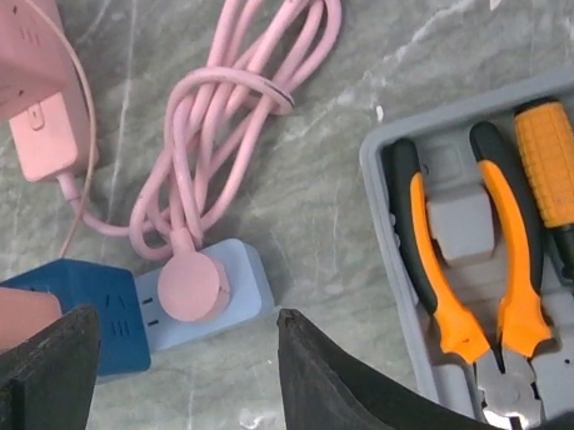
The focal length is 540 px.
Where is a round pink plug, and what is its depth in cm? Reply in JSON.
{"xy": [190, 285], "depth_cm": 27.9}
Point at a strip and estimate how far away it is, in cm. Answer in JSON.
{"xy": [236, 288], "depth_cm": 28.3}
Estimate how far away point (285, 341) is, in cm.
12.4
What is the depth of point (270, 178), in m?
0.307
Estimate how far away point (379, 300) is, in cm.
28.6
